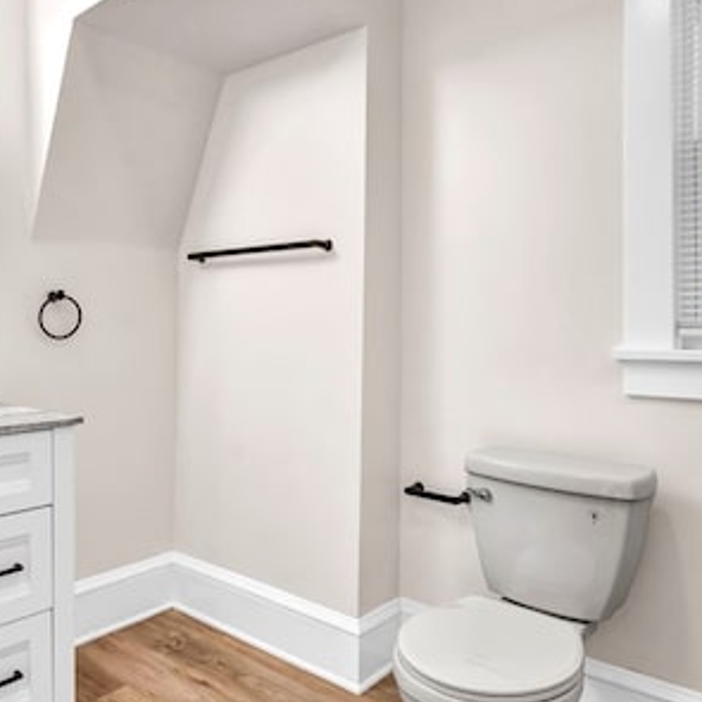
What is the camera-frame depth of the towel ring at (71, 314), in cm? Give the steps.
Edges: (59, 288), (59, 342)
Actual size across the view: about 18.4 cm
Size in the image = 342 - 288 = 54 px
Focal length: about 670 px
Distance from the camera = focal length * actual size / size in the image = 670 * 18.4 / 54 = 228.3 cm
